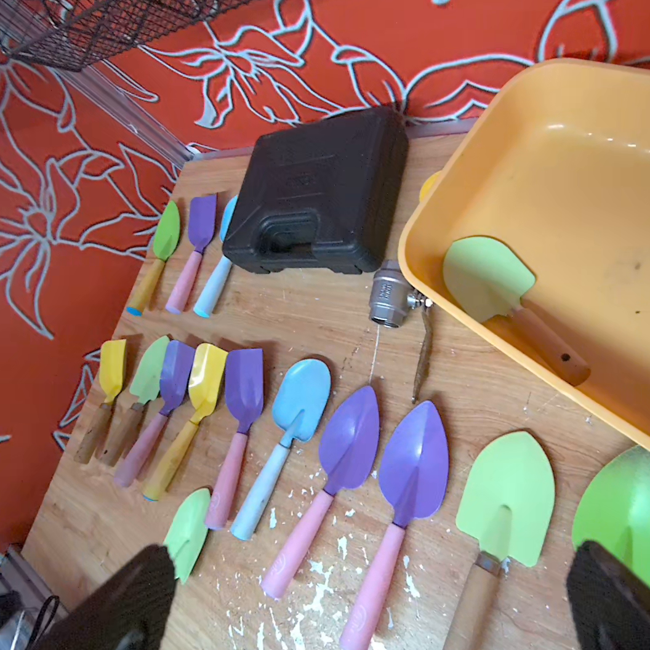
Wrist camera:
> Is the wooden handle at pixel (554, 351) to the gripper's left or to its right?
right
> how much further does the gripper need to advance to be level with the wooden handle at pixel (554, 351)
about 24.6 centimeters
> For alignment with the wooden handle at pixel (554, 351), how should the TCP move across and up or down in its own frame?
15.3 centimeters to the right, 8.3 centimeters down
